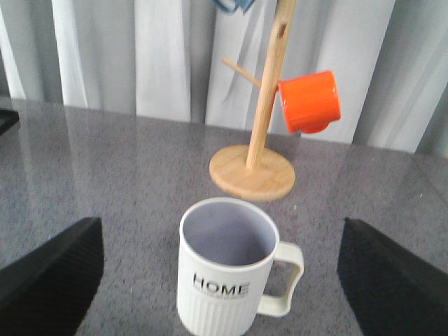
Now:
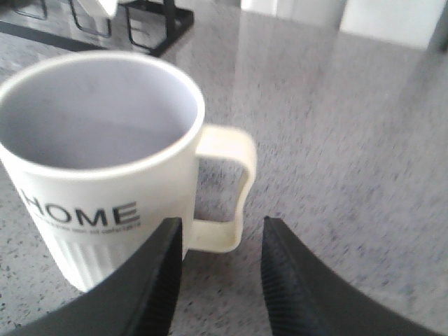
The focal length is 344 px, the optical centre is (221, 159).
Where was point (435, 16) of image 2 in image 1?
[190, 101]
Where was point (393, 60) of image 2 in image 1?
[165, 131]
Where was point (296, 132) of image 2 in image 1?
[79, 187]
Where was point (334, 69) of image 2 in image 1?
[121, 142]
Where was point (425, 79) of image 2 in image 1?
[182, 142]
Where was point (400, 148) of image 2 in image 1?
[147, 187]
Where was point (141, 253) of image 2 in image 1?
on the gripper
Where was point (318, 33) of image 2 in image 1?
[118, 117]
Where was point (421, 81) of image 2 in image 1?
[178, 143]
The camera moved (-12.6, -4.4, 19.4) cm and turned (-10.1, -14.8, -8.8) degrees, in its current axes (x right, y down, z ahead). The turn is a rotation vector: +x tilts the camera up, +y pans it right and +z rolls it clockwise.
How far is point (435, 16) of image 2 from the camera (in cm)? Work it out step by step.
Same point in image 1: (190, 101)
Lens distortion: small
Corrected for the turn = (190, 101) rotated by (10.1, 14.8, 8.8) degrees = (295, 37)
Parallax in x = 295 − 435 = -140 px
Pixels from centre = 295 − 221 = 74 px
Depth = (focal length × move right − pixels from centre × move ahead) / parallax = (344 × (-12.6) − 74 × 19.4) / (-140) = (-4334.4 − 1435.6) / (-140) = -5770 / (-140) = 41.2 cm
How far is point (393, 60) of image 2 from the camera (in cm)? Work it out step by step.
Same point in image 1: (165, 131)
Lens distortion: small
Corrected for the turn = (165, 131) rotated by (10.1, 14.8, 8.8) degrees = (264, 67)
Parallax in x = 264 − 393 = -129 px
Pixels from centre = 264 − 221 = 43 px
Depth = (focal length × move right − pixels from centre × move ahead) / parallax = (344 × (-12.6) − 43 × 19.4) / (-129) = (-4334.4 − 834.2) / (-129) = -5168.6 / (-129) = 40.1 cm
